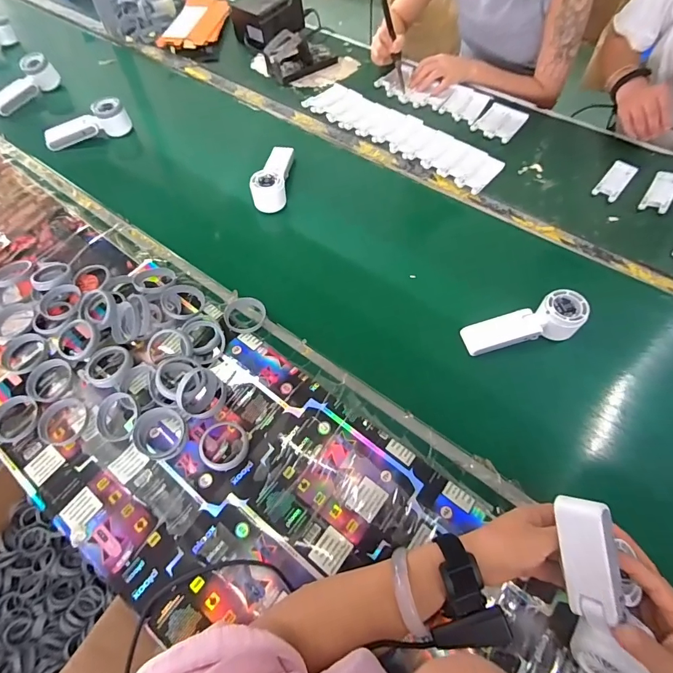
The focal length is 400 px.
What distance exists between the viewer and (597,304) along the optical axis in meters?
0.640

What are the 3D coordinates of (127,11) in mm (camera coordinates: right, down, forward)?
(-533, -829, 1014)

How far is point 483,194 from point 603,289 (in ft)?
0.840

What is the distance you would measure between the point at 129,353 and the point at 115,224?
276 mm

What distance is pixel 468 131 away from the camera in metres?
0.807

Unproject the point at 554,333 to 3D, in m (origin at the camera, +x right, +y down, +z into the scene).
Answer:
(0.304, -0.004, 0.554)

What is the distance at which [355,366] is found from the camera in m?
0.773

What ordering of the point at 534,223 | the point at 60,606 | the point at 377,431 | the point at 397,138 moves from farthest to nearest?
the point at 60,606 > the point at 397,138 > the point at 534,223 > the point at 377,431

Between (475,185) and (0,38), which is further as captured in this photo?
(0,38)

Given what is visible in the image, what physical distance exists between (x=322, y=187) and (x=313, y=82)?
330mm

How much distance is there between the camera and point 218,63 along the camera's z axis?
3.114ft

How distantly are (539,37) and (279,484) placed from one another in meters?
1.028

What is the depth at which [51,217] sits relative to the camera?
0.691 m

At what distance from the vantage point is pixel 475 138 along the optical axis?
795 mm

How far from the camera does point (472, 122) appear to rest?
0.816m

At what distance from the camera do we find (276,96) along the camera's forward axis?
877 mm

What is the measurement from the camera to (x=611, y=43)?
34.60 inches

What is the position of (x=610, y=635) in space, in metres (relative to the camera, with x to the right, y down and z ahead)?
(0.235, 0.256, 0.341)

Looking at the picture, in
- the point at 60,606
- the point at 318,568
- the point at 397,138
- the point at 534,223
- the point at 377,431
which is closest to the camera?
the point at 318,568

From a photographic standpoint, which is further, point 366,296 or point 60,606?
point 60,606

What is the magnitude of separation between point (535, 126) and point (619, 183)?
0.212 meters

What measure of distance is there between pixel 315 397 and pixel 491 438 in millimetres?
337

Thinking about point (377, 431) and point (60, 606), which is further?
point (60, 606)
